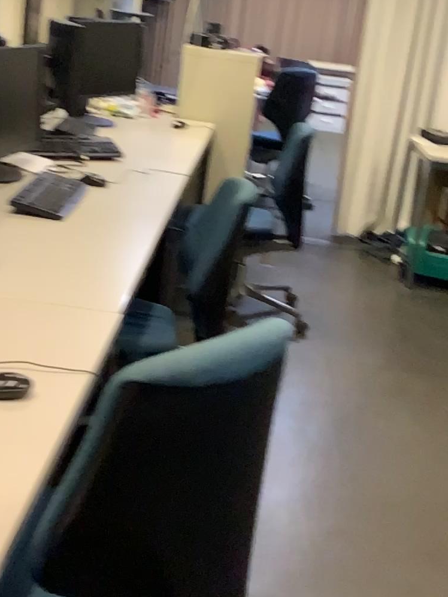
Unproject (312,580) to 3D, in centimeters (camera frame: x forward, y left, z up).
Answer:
(249, -23, -72)

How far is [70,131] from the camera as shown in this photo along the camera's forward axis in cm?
362

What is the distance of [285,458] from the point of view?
123 inches

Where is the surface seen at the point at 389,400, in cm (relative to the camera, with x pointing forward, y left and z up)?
(369, -63, -39)

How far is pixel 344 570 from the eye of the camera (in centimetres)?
256

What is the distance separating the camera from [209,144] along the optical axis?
452 cm

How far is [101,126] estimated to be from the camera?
4.07m

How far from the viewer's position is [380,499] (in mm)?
2948

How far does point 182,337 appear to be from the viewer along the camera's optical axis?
305cm

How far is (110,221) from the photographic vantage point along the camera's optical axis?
2.79m

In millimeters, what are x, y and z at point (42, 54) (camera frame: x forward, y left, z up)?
(3622, 699, 940)

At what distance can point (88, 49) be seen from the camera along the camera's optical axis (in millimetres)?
4436
